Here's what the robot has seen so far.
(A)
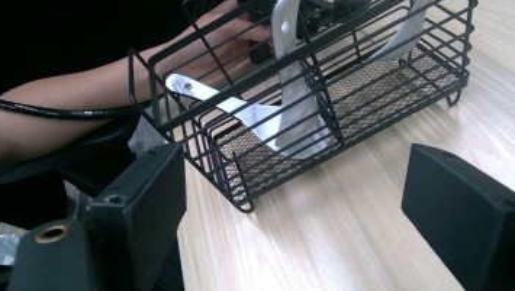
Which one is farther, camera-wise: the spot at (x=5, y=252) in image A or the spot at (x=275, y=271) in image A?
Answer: the spot at (x=5, y=252) in image A
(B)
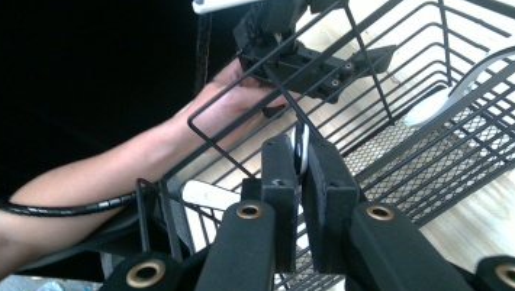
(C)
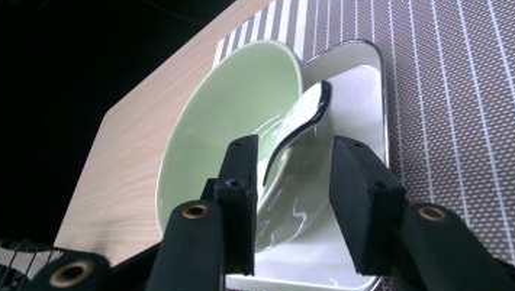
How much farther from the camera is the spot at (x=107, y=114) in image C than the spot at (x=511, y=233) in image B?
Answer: 567 millimetres
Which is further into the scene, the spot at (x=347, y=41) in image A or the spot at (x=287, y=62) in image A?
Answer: the spot at (x=347, y=41) in image A
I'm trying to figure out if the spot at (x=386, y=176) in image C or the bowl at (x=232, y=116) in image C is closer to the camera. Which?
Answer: the spot at (x=386, y=176) in image C
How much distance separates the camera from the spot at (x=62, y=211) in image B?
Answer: 325 millimetres
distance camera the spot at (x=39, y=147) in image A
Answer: 365 millimetres
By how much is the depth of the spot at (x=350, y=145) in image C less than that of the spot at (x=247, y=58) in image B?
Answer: 166 millimetres
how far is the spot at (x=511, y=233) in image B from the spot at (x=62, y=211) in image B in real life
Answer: 383 millimetres
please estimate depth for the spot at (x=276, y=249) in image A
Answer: 247 millimetres
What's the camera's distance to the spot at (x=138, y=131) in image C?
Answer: 522 millimetres
